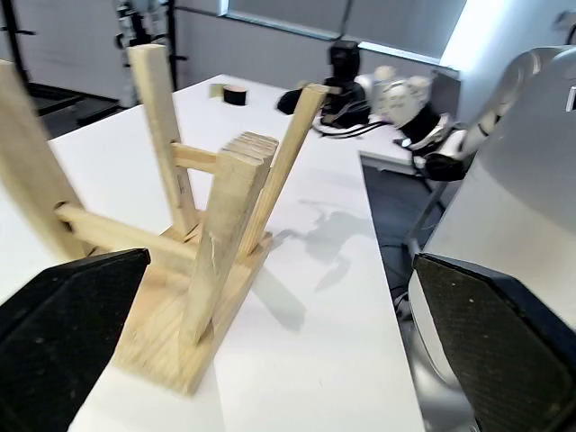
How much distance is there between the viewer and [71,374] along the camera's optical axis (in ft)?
0.203

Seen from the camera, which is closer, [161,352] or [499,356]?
[499,356]

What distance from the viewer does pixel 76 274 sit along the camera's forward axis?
0.066 meters

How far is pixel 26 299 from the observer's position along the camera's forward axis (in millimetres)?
56

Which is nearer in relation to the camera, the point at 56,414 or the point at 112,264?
the point at 56,414

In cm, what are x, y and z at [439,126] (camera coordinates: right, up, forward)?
(24.9, 17.9, 44.9)

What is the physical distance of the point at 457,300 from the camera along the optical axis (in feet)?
0.245

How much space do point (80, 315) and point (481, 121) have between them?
529mm

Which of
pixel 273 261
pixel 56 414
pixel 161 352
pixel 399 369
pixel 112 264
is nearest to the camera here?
pixel 56 414

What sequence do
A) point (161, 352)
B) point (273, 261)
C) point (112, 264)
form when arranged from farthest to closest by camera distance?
point (273, 261)
point (161, 352)
point (112, 264)

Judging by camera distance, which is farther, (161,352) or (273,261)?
(273,261)

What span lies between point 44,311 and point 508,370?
0.318 ft

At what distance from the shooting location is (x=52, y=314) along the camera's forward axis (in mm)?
57

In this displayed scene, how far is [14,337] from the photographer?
0.163 ft

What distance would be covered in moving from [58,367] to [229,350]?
0.778 feet

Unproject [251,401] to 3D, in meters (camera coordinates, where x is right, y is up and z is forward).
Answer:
(-0.032, -0.149, 0.246)

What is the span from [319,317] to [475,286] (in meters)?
0.281

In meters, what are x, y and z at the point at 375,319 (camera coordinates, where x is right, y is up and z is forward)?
(0.112, -0.107, 0.348)

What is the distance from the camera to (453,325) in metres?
0.076

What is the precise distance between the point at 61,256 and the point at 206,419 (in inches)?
7.87

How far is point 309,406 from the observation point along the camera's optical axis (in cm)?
25.3

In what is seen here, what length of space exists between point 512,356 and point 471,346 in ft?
0.038

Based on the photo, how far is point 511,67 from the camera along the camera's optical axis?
0.373 meters
